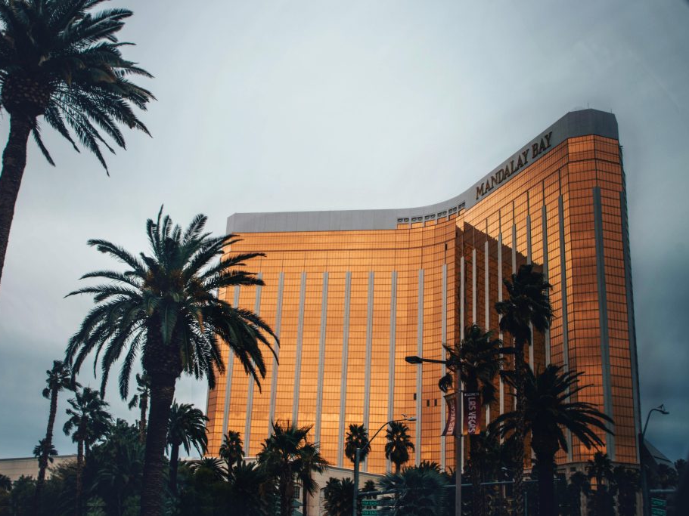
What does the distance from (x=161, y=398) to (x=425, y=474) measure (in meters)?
24.7

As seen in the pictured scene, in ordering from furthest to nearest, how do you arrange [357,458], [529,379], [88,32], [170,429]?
1. [170,429]
2. [529,379]
3. [357,458]
4. [88,32]

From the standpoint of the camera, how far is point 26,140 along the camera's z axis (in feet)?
105

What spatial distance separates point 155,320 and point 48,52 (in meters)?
12.9

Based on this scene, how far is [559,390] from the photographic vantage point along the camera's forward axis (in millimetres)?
49874

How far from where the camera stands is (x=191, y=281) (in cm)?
3756

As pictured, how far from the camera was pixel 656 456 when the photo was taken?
11.3 metres

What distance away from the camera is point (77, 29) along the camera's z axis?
106 ft

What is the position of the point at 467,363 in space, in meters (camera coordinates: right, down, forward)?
(8.21, 7.01, 50.81)

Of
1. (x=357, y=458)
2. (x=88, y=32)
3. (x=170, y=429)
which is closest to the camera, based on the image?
(x=88, y=32)

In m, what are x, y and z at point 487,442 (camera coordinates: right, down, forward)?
(13.92, 17.99, 74.31)

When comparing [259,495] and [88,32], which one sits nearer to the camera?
[88,32]

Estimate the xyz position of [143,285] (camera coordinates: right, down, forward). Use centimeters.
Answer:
(-995, 135, 3736)

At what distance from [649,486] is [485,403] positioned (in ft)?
49.6

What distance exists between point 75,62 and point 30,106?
2.65m

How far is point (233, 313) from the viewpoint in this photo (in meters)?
37.0

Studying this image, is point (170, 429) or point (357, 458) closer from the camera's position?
point (357, 458)

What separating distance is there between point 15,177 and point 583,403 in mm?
38634

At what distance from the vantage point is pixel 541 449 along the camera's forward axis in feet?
161

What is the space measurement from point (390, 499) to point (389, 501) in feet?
6.15

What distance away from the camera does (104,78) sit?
30.8 m

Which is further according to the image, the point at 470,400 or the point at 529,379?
the point at 529,379

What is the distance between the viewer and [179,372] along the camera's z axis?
3600cm
